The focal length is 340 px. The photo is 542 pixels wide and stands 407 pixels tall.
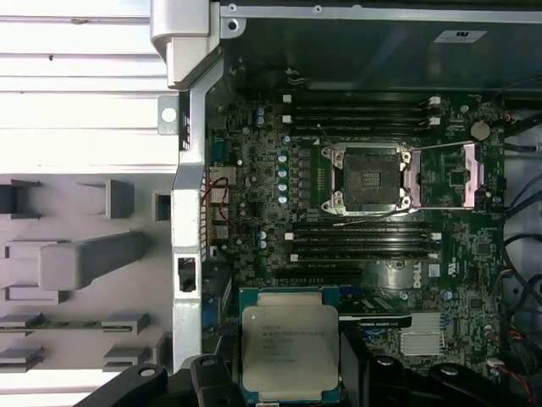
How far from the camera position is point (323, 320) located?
0.476 feet

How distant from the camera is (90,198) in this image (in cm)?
35.1

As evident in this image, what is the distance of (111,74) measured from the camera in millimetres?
357

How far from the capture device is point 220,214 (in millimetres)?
329

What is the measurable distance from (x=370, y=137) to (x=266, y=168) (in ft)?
0.369

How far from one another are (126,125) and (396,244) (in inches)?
12.30

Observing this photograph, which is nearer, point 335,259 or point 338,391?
point 338,391

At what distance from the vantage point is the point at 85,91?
35.7 cm

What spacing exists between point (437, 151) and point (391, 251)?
0.116 meters

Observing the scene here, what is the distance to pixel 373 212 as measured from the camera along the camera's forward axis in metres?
0.347

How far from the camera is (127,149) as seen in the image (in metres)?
0.358

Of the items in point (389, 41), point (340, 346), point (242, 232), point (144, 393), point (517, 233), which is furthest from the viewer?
point (517, 233)

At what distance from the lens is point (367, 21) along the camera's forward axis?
0.662ft

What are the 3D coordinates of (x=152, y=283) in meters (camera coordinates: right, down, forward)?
(-0.126, 0.080, 0.354)

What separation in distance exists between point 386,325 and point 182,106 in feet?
0.764

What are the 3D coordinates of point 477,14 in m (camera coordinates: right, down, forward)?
(0.124, -0.116, 0.200)

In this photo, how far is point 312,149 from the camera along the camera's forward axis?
0.346 metres

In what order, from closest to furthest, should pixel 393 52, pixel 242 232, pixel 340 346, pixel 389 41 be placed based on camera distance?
pixel 340 346 < pixel 389 41 < pixel 393 52 < pixel 242 232

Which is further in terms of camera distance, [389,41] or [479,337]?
[479,337]

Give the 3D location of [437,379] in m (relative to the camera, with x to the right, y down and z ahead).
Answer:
(0.050, 0.051, 0.099)

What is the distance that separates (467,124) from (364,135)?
0.364 feet

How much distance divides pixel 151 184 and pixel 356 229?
8.66 inches

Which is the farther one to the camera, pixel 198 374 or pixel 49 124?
pixel 49 124
